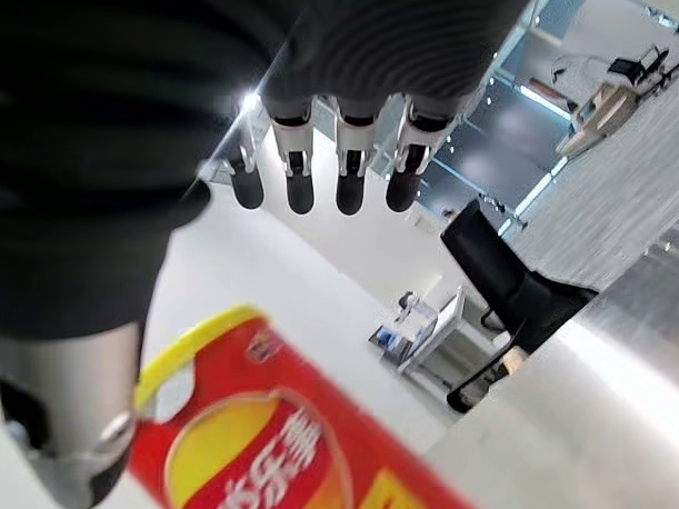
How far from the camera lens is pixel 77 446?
0.195ft

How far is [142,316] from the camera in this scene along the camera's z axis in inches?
2.44

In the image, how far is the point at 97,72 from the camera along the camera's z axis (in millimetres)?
43

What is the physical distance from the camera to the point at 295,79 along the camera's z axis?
0.290 feet

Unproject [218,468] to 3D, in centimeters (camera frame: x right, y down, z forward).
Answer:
(-3.7, 6.5, 10.1)

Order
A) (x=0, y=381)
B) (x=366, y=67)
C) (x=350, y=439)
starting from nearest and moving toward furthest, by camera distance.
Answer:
(x=0, y=381) < (x=366, y=67) < (x=350, y=439)

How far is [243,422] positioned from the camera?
0.351ft

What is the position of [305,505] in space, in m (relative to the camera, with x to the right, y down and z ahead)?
(-0.010, 0.071, 0.095)

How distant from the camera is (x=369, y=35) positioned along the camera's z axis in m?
0.07

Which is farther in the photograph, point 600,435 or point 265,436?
point 600,435

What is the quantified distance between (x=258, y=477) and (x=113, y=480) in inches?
1.67

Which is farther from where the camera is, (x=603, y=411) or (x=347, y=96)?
(x=603, y=411)

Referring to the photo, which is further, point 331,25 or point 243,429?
point 243,429

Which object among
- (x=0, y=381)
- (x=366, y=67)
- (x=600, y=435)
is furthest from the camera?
(x=600, y=435)

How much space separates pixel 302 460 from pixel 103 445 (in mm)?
58

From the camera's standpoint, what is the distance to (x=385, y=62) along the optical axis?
3.21 inches

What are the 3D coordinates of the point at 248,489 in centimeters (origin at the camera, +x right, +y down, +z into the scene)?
(-2.7, 6.9, 9.8)

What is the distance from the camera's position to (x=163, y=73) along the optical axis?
0.05 metres

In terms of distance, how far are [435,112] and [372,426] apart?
4.23 inches

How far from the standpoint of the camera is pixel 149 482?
4.09 inches

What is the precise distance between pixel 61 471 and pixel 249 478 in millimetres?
53

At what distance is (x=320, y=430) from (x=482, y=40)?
112 millimetres
